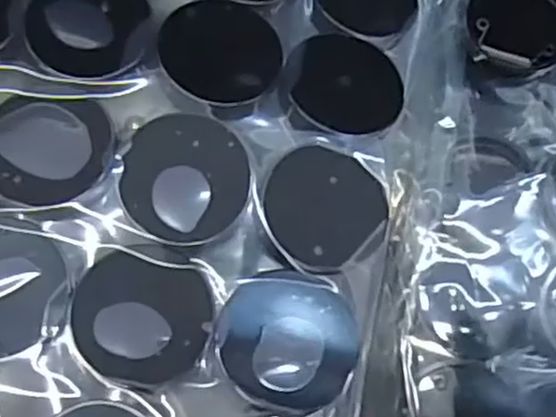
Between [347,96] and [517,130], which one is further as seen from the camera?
[517,130]

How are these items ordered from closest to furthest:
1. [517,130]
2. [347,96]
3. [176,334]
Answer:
[176,334]
[347,96]
[517,130]

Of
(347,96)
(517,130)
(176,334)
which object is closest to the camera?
(176,334)

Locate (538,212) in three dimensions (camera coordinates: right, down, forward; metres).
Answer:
(0.070, 0.001, 0.189)

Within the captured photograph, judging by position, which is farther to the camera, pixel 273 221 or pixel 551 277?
pixel 551 277

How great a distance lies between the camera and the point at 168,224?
0.149 meters

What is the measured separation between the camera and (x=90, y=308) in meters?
0.144

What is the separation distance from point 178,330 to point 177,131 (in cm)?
4.4

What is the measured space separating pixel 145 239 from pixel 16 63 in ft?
0.169

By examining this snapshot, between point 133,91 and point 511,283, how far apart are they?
110mm

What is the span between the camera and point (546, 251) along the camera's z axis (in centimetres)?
18.6

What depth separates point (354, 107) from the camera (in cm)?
16.6

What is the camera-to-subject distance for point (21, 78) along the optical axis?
15.5 cm

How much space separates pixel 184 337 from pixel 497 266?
8.9cm

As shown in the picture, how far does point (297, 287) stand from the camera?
0.150m

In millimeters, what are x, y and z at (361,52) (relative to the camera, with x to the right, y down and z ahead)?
(21, -39, 173)

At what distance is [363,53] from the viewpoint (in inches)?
6.80

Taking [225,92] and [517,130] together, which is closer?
[225,92]

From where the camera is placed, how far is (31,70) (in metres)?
0.156

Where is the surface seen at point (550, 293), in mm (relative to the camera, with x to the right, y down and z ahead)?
(72, 22, 184)

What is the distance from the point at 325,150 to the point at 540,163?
0.228 feet

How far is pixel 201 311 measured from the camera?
5.75 inches
